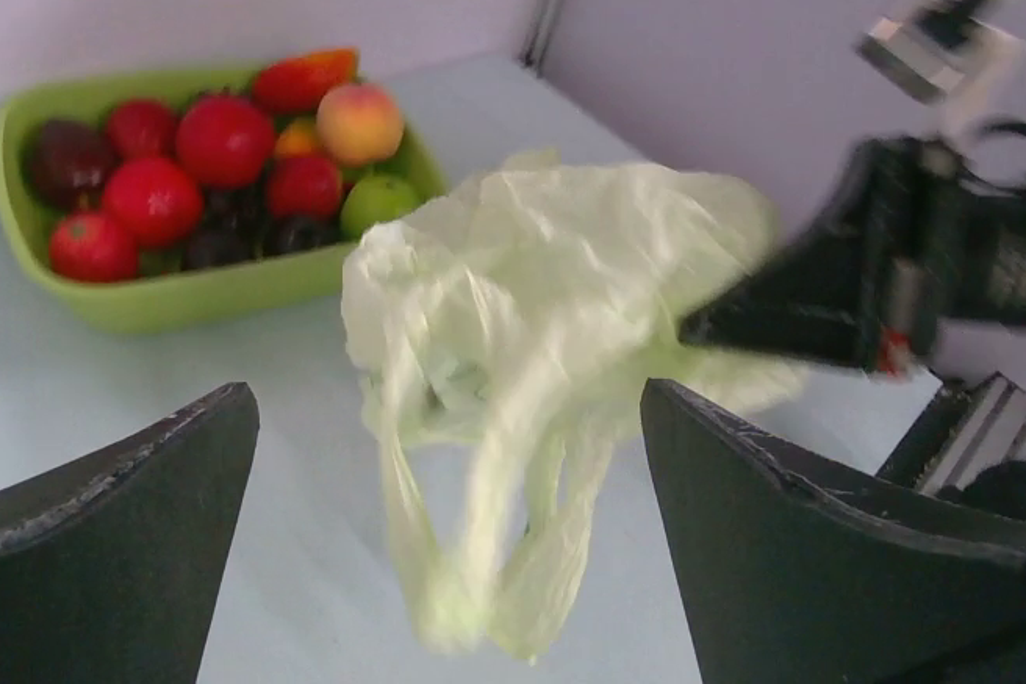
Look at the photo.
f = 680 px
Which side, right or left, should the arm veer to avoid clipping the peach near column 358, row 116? right
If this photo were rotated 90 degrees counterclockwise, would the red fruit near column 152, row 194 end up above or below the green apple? below
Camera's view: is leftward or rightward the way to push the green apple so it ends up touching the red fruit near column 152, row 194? leftward
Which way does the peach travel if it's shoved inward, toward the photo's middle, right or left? right
